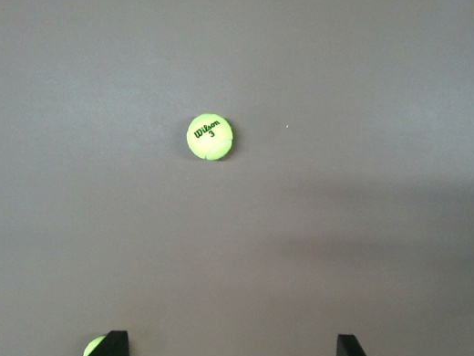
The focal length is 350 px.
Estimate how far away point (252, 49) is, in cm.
54.2
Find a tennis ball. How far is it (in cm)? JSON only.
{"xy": [209, 136], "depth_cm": 50.9}
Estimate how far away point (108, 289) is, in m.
0.621
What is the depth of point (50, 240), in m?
0.601
